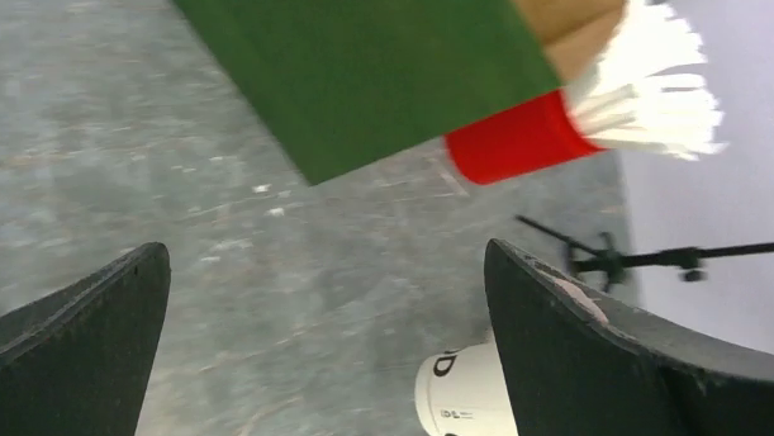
Prompt: how far the white paper cup at x=463, y=397 from gripper fingers
Answer in cm.
Response: Approx. 26 cm.

